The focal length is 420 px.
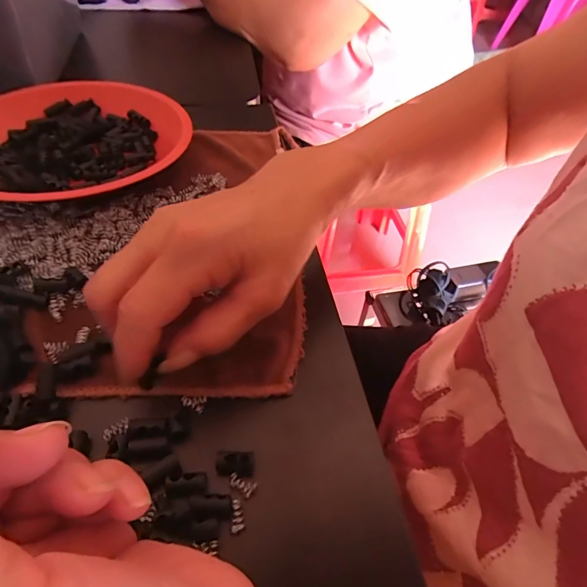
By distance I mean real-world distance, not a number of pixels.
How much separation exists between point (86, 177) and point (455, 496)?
0.351 metres

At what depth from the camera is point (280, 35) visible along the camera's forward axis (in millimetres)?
536

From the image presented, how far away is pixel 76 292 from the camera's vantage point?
10.49 inches

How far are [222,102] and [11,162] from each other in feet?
1.422

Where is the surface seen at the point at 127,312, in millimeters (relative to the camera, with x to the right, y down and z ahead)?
(-73, 8, 186)

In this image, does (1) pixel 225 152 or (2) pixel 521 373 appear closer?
(2) pixel 521 373

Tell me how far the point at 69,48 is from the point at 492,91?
67.6 centimetres

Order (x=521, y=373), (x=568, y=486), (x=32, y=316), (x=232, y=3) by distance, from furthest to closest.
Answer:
1. (x=232, y=3)
2. (x=32, y=316)
3. (x=521, y=373)
4. (x=568, y=486)

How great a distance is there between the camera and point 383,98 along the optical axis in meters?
0.752

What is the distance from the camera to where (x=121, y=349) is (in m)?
0.195

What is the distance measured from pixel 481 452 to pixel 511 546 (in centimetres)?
4.8

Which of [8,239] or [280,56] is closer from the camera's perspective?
[8,239]

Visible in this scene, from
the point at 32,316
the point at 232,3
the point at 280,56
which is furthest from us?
the point at 232,3

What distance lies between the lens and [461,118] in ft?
0.993

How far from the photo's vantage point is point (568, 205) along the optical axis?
0.200 meters

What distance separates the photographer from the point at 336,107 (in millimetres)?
748

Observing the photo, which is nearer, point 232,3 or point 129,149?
point 129,149

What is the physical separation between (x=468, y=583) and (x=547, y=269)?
188 millimetres

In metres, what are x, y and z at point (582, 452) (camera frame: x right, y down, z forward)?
(0.114, 0.063, 0.166)

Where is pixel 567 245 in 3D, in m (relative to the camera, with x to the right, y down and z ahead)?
(0.126, -0.022, 0.192)

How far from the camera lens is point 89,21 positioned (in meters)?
0.669

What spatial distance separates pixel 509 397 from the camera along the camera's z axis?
0.710 ft

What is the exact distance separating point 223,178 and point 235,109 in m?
0.427
